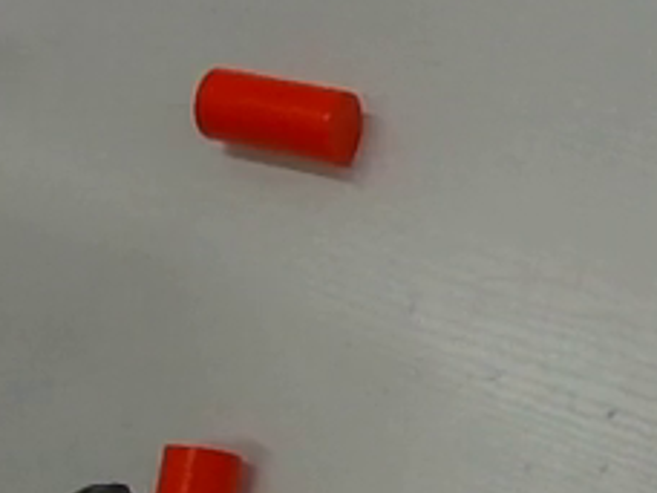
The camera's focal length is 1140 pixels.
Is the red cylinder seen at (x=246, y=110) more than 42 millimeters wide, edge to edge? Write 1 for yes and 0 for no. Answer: 0
